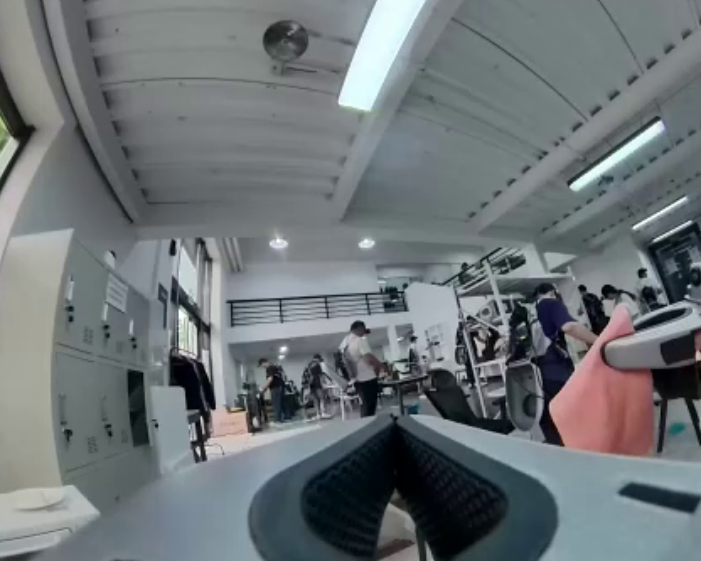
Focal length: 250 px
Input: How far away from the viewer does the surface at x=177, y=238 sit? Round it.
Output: 2.2 m
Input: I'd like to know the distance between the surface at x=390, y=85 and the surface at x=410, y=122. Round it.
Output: 0.5 m
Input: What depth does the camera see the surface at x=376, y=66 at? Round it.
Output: 1.0 m
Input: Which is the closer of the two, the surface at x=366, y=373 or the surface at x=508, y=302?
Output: The surface at x=508, y=302
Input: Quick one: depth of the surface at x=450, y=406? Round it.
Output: 1.8 m
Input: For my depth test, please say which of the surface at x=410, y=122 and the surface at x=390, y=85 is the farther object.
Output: The surface at x=410, y=122
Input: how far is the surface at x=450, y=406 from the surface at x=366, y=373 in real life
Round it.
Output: 1.4 m
